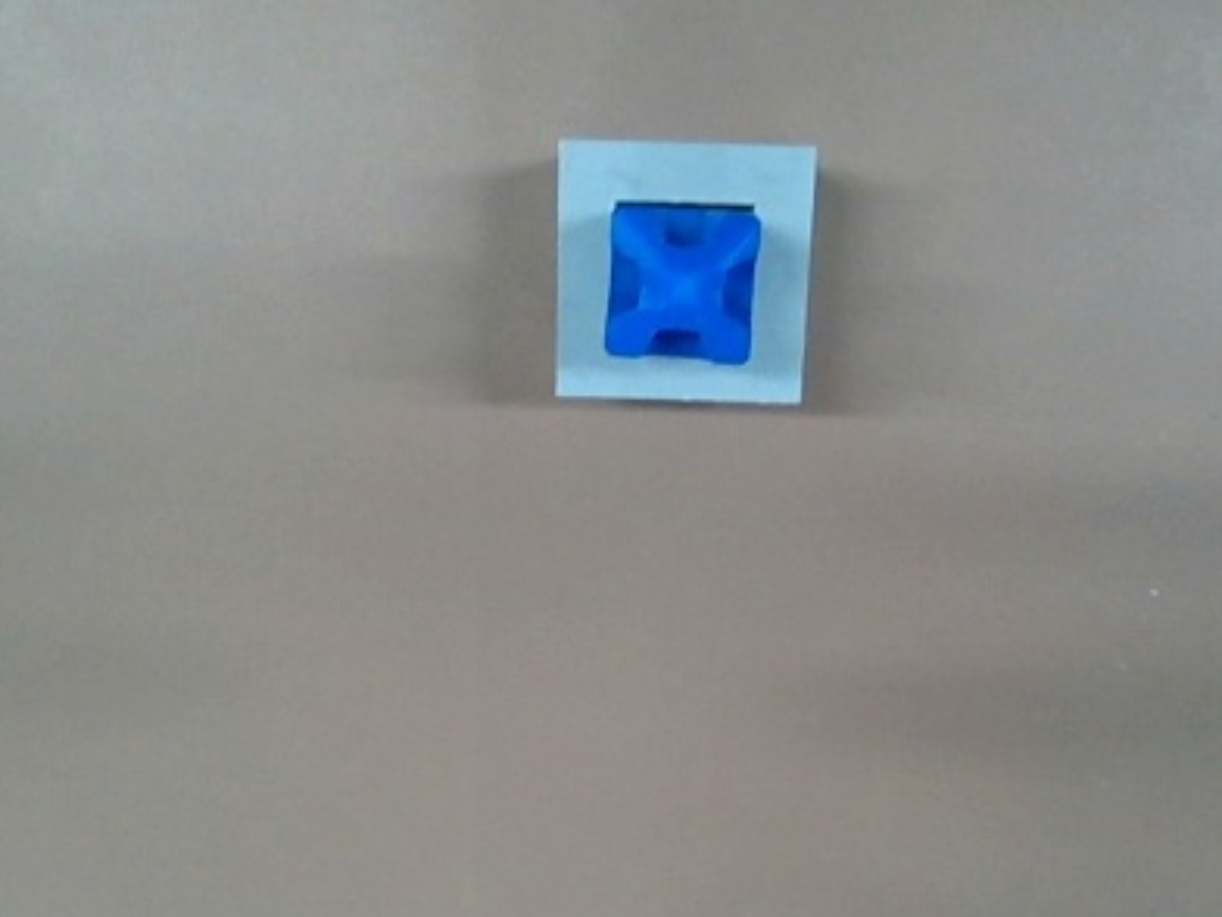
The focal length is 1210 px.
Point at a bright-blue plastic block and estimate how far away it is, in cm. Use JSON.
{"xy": [684, 241], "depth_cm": 42.6}
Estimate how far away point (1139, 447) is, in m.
0.523
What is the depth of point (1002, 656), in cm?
55.2
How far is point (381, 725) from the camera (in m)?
0.569
